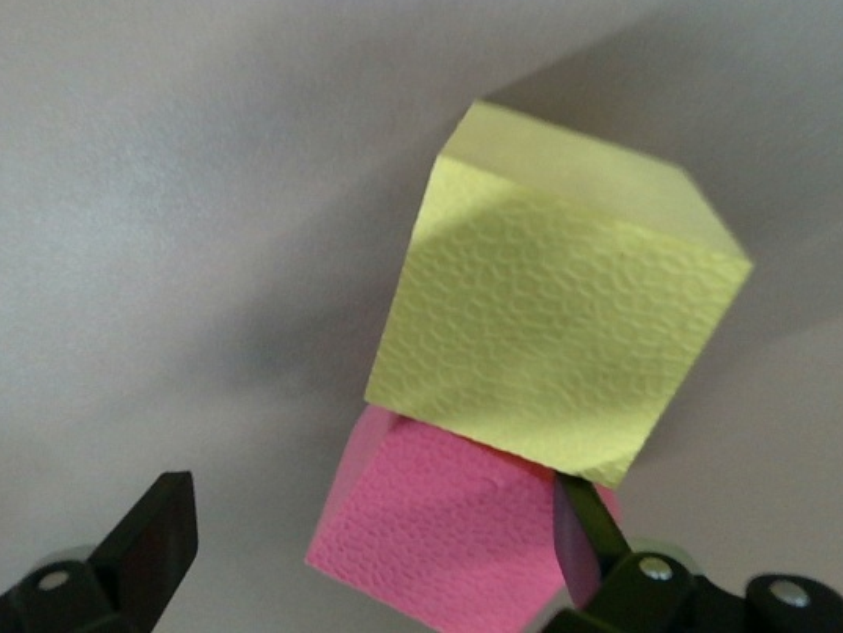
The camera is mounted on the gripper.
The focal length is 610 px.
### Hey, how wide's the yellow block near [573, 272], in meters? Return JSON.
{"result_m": 0.061}

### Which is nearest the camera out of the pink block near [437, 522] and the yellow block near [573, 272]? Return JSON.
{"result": "yellow block"}

